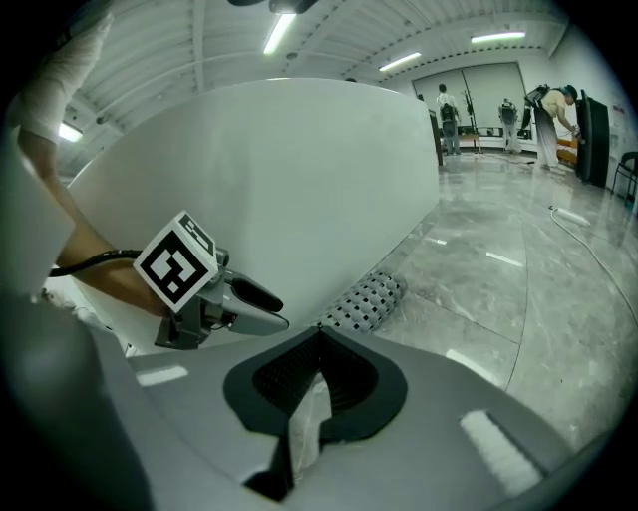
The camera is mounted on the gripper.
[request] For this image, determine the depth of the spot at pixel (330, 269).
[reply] 40.1 cm.
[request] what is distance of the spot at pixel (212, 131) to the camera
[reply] 17.1 cm.
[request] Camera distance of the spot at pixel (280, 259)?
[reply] 31.3 cm.
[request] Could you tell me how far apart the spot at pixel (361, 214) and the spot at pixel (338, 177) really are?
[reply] 12.6 cm.
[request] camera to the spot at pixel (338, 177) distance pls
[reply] 33.4 cm.
